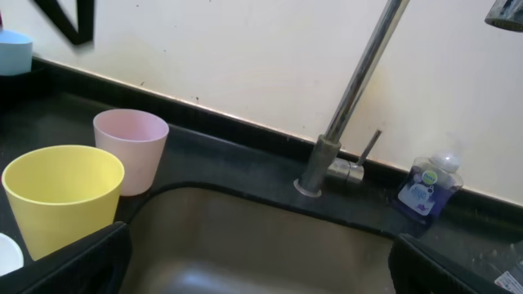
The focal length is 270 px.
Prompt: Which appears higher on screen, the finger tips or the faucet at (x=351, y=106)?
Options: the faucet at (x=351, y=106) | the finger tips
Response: the faucet at (x=351, y=106)

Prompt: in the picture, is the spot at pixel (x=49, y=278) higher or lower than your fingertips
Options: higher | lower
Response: lower

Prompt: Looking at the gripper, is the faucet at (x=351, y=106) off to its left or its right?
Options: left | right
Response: right

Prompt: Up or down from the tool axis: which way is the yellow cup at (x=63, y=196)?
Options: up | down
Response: down

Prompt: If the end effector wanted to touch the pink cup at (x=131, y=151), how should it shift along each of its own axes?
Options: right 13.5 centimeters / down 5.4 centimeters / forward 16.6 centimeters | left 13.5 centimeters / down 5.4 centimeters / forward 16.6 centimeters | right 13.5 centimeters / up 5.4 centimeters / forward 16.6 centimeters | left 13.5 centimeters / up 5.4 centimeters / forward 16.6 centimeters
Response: left 13.5 centimeters / down 5.4 centimeters / forward 16.6 centimeters

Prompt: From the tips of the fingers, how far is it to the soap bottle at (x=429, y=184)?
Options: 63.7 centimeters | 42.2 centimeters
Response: 42.2 centimeters

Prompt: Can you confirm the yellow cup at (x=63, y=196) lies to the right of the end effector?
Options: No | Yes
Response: No

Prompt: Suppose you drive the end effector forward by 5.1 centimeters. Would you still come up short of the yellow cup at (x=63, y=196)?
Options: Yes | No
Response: Yes

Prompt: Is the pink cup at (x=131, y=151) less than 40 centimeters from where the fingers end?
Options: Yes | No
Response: Yes

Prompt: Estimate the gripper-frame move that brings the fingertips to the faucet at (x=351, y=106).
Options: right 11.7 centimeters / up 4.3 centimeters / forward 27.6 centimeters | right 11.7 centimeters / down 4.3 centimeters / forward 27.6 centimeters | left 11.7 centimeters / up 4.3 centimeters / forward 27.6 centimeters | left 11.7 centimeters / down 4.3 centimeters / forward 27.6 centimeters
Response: right 11.7 centimeters / down 4.3 centimeters / forward 27.6 centimeters

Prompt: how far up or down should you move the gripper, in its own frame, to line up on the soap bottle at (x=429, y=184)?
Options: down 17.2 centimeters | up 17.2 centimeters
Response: down 17.2 centimeters

